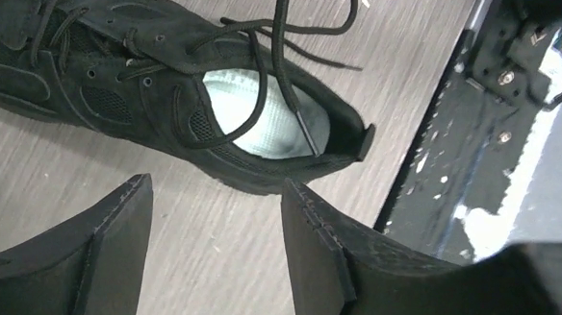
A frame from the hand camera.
Q1. hey, in this photo is the shoe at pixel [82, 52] on the left or right side of the pale insole? Format: JSON
A1. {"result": "left"}

Q2. Would moving the gripper ahead by 41 millimetres leave its fingertips short of the pale insole? Format: JSON
A2. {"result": true}

Q3. Is the pale insole down or up from the shoe, going by the image? Format: JSON
A3. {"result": "down"}

